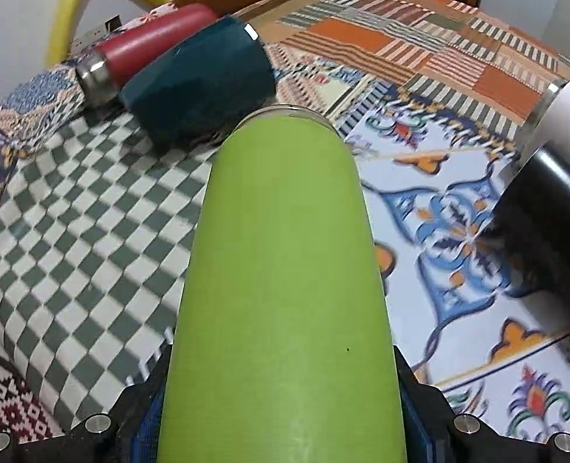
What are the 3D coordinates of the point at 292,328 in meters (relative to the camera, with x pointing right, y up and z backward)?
(0.002, -0.022, -0.080)

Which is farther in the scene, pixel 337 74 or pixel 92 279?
pixel 337 74

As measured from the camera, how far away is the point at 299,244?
0.317 feet

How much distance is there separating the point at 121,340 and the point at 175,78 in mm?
149

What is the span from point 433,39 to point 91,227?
0.860 metres

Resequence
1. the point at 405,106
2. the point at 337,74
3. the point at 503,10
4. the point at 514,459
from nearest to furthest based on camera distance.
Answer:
1. the point at 514,459
2. the point at 405,106
3. the point at 337,74
4. the point at 503,10

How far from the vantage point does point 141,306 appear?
6.58 inches

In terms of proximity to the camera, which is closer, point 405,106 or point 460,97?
point 405,106

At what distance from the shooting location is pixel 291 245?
0.096 m

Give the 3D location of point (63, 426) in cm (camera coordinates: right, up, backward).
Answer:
(-11.0, -9.4, -13.4)

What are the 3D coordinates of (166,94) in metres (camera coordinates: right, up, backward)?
(-0.069, 0.082, -0.196)

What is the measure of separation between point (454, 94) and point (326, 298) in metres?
0.659

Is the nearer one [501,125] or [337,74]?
[337,74]

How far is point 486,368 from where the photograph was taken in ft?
0.484

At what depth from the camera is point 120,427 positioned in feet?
0.236

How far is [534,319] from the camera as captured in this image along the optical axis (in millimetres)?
162

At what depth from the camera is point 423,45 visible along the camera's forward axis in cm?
71.2

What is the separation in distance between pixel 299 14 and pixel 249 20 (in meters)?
0.126

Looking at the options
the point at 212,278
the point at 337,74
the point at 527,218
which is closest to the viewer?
the point at 212,278

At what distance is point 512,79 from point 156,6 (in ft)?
4.141

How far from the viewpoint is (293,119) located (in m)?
0.141

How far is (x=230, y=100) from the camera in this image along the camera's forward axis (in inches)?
8.47

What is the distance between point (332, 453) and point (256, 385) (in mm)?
22
